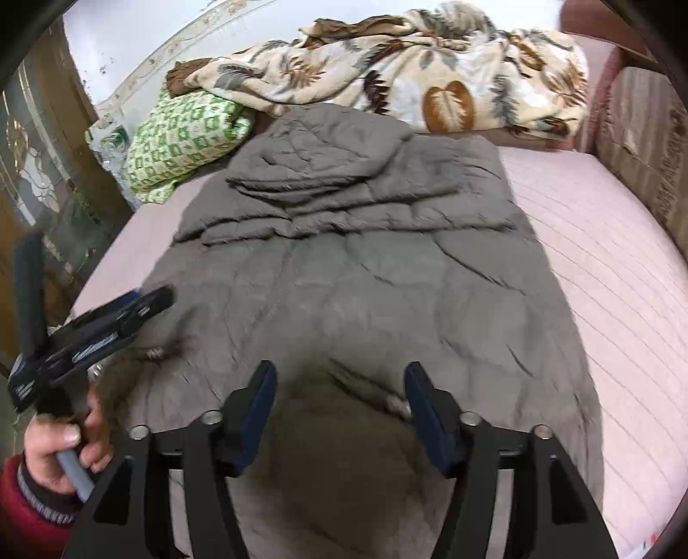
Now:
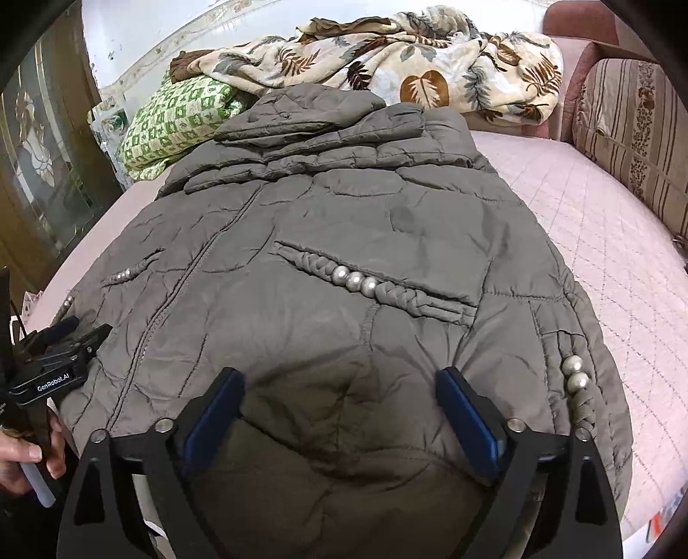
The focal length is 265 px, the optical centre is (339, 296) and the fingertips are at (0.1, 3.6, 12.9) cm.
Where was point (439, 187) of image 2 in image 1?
[485, 277]
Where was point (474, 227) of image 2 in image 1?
[517, 338]
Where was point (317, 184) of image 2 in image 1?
[353, 260]
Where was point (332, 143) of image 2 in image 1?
[363, 202]
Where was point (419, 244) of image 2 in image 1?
[468, 370]
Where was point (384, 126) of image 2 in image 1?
[421, 181]
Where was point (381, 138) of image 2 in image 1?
[418, 197]
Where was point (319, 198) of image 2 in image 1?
[360, 287]
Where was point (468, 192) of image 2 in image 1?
[514, 288]
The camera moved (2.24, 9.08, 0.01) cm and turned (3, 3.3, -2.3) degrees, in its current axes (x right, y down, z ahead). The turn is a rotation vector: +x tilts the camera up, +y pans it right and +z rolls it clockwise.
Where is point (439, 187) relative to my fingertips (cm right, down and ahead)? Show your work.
Match in image 1: (485, 277)
Lens distortion: too large to triangulate
Depth ≈ 20.3 cm
Right of the camera ≈ 8.6 cm
Down from the camera ≈ -9.4 cm
Offset = (right, down, depth) - fingertips = (8.6, -9.4, 20.3) - (0.1, 3.6, 12.9) = (8.5, -13.0, 7.4) cm
Would closing now pinch that exact spot? no
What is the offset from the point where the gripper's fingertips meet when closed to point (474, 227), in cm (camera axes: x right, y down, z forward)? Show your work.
Match in image 1: (517, 338)
Lens distortion: too large to triangulate
Depth ≈ 15.8 cm
Right of the camera ≈ 9.1 cm
Down from the camera ≈ -4.6 cm
Offset = (right, down, depth) - fingertips = (9.1, -4.6, 15.8) - (0.1, 3.6, 12.9) = (9.0, -8.2, 2.9) cm
Would closing now pinch that exact spot? no
